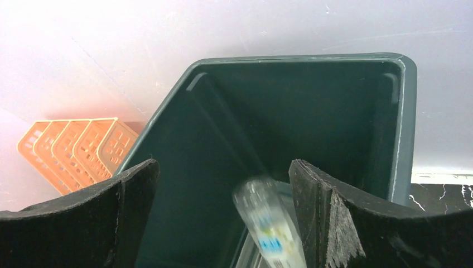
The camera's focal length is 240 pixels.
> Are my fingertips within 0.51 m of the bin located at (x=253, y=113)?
yes
